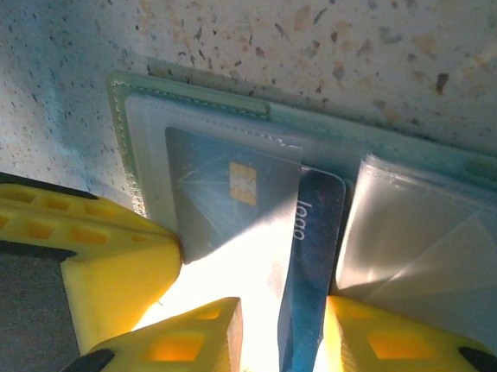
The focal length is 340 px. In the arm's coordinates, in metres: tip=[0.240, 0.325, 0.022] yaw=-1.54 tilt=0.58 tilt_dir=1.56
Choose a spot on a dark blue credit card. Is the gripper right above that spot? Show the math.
Dark blue credit card: pixel (314, 236)
Spot straight below the gripper: (296, 298)
Gap right in the picture ≈ 0.006 m
Gap up in the picture ≈ 0.024 m
Picture right, in the arm's axes = (cos(yaw), sin(yaw)) = (cos(-1.54), sin(-1.54)) = (0.031, -1.000)
Picture up, in the arm's axes = (-sin(yaw), cos(yaw)) = (1.000, 0.031)
Move = gap right × picture right + gap up × picture up = 0.006 × (0.031, -1.000) + 0.024 × (1.000, 0.031) = (0.024, -0.005) m
Target = tip + move = (0.240, 0.325) + (0.024, -0.005) = (0.264, 0.320) m
Length of the move = √(0.024² + (-0.005)²) = 0.025 m
Lined up (within 0.02 m)? 0.025 ≥ 0.02, so no
